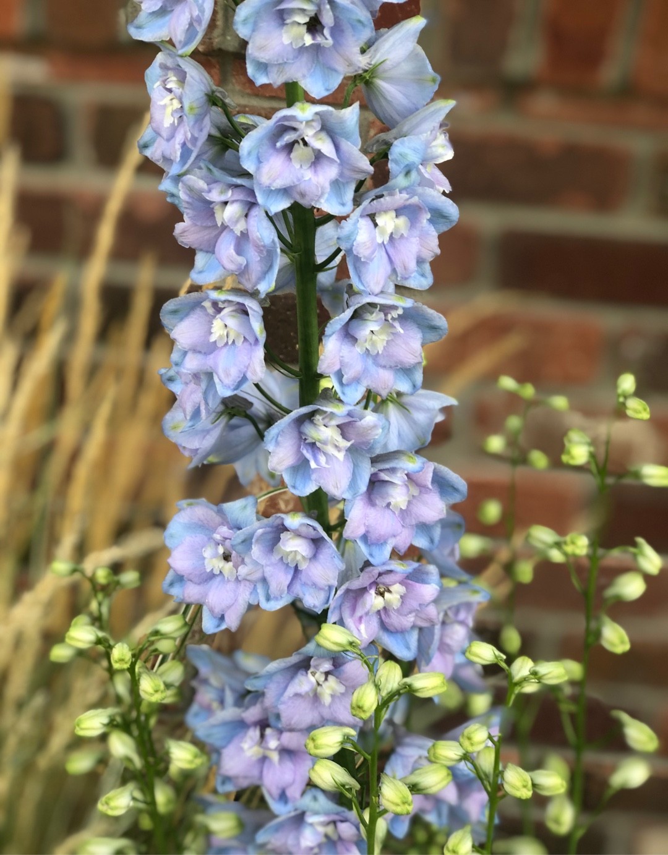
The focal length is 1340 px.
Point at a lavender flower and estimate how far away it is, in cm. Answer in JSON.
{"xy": [210, 561], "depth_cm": 60.5}
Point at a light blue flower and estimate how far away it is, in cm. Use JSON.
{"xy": [307, 157], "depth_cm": 53.2}
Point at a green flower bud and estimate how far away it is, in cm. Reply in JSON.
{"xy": [328, 740], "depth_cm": 56.7}
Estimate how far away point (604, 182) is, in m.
0.872
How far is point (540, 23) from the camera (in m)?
0.832
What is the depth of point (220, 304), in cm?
56.6
